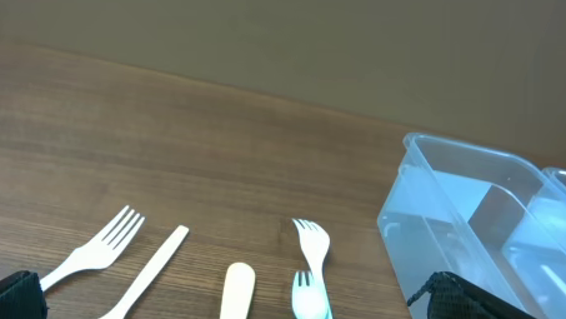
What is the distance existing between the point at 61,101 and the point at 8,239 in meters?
0.214

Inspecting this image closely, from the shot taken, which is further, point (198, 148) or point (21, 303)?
point (198, 148)

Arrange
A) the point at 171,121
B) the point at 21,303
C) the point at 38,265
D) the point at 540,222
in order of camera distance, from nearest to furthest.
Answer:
the point at 21,303, the point at 38,265, the point at 540,222, the point at 171,121

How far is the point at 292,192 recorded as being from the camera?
1.420 ft

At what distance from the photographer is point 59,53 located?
1.766 feet

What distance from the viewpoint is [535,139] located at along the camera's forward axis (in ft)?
2.330

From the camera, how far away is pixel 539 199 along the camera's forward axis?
401 mm

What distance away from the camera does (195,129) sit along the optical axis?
47.8 cm

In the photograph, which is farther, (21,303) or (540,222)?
(540,222)

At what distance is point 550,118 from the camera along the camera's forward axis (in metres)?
0.687

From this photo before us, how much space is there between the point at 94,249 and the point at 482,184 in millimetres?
366

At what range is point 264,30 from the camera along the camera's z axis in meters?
0.561

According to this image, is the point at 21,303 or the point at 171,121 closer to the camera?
the point at 21,303

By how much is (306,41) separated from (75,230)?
40.3cm

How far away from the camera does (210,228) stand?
35.1 cm

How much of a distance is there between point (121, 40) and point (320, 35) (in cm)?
28.0

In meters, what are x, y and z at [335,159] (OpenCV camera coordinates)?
(0.063, 0.000, 0.516)

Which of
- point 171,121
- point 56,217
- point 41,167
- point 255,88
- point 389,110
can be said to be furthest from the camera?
point 389,110

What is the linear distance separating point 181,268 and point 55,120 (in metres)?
0.231

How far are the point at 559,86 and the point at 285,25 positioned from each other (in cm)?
42.9

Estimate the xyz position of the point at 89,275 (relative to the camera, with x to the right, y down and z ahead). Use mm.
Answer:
(-137, 82, 275)

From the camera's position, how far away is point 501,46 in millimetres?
606

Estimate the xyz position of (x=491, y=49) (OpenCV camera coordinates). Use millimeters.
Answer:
(296, -158, 607)
